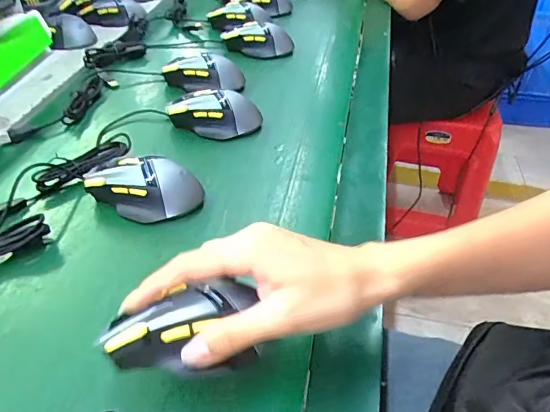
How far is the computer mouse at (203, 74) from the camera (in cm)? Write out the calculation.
Endpoints: (161, 72), (242, 72)
Physical size ≈ 11.5 cm
Apparent size = 242 − 161 = 81 px
Focal length ≈ 450 px
Distance from the camera = focal length × physical size ÷ apparent size = 450 × 11.5 ÷ 81 = 63.9 cm
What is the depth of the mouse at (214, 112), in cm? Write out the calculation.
Endpoints: (167, 115), (261, 115)
Physical size ≈ 11.8 cm
Apparent size = 261 − 167 = 94 px
Distance from the camera = focal length × physical size ÷ apparent size = 450 × 11.8 ÷ 94 = 56.5 cm
